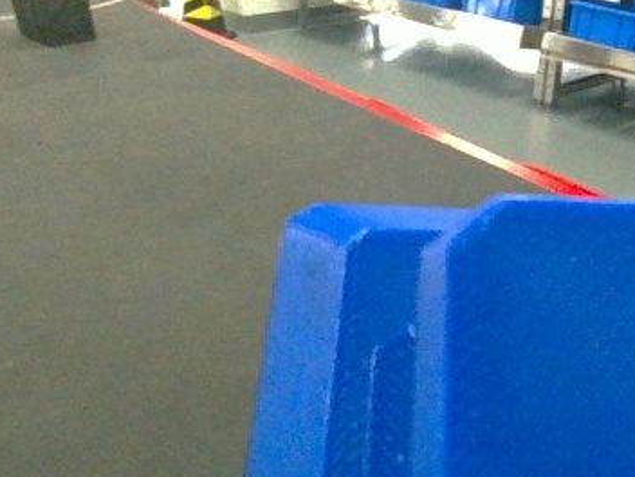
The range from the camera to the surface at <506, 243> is 6.2cm.
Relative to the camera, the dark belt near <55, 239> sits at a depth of 62.2cm.
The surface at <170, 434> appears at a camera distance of 40.4cm.
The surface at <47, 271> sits 57.4cm from the camera.
